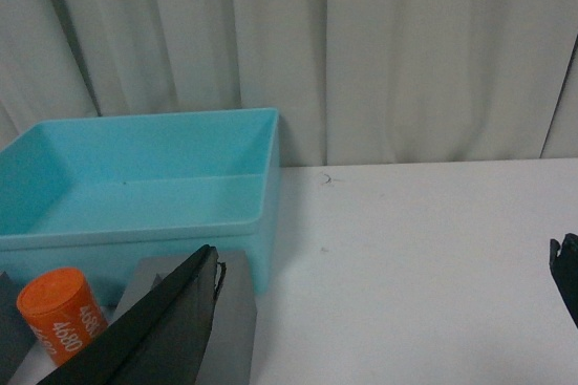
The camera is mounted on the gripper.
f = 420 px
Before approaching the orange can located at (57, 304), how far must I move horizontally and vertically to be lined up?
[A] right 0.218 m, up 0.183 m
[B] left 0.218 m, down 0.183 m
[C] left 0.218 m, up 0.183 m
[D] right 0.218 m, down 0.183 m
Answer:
[B] left 0.218 m, down 0.183 m
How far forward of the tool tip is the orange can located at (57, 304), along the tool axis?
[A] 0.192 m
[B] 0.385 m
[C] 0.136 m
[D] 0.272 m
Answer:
[C] 0.136 m
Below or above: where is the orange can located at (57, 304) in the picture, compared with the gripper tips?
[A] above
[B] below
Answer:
[B] below
